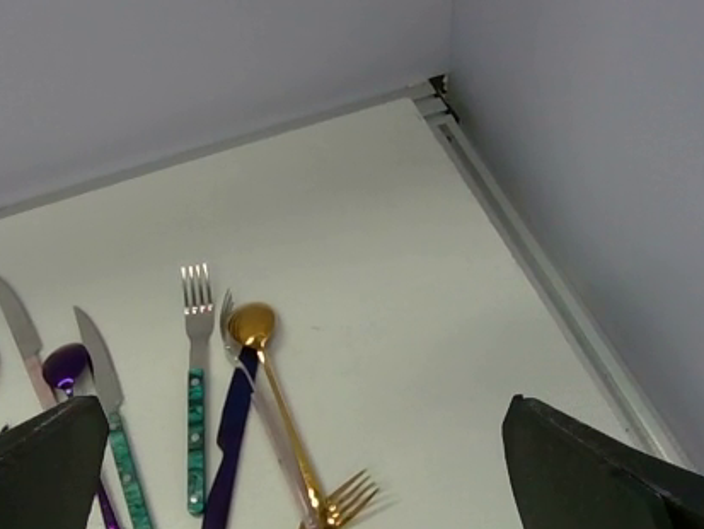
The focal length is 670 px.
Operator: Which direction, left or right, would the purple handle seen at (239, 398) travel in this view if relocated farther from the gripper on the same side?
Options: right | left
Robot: left
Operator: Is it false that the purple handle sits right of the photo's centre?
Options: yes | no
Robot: yes
